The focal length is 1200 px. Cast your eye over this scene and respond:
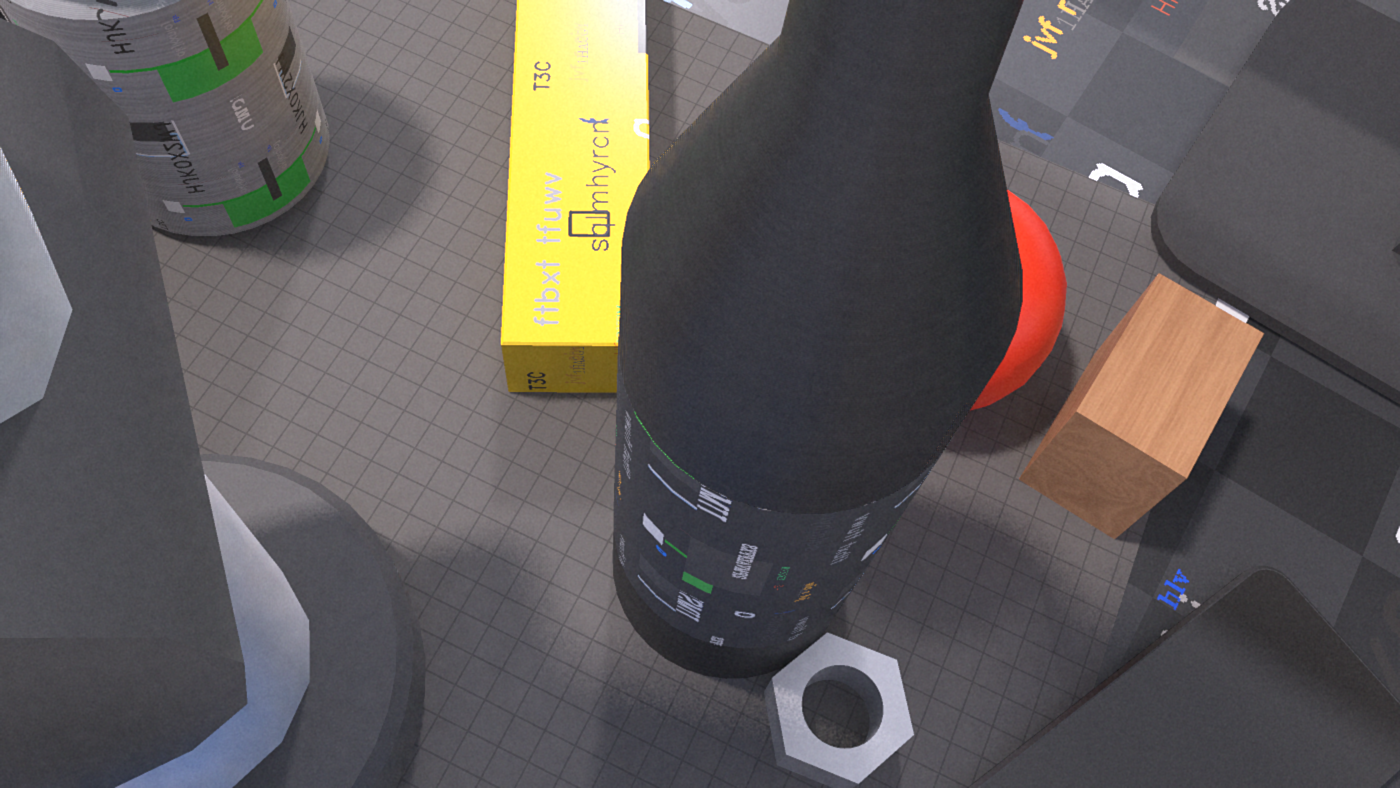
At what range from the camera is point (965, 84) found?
161 mm

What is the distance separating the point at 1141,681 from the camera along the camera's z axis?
1.236ft

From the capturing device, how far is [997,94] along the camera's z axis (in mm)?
487

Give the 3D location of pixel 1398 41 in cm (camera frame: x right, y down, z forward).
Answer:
(29.2, -14.7, 50.2)

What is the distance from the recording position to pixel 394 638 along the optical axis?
0.339 m

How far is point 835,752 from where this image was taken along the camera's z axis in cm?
34.8

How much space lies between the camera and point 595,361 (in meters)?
0.393

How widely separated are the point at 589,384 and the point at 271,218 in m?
0.131

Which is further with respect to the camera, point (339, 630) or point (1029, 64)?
point (1029, 64)

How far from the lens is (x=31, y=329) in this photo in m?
0.160

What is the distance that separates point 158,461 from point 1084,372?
33.1 cm

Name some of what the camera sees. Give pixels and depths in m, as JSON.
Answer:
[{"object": "nut", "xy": [867, 682], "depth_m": 0.363}]

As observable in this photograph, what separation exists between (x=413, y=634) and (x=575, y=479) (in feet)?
0.263

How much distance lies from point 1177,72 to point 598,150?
253mm

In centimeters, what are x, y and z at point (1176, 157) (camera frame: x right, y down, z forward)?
(19.0, -9.4, 48.0)

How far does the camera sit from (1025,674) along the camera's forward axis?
0.383 meters

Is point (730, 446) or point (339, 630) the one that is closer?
point (730, 446)

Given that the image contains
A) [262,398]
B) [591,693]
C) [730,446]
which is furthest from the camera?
[262,398]
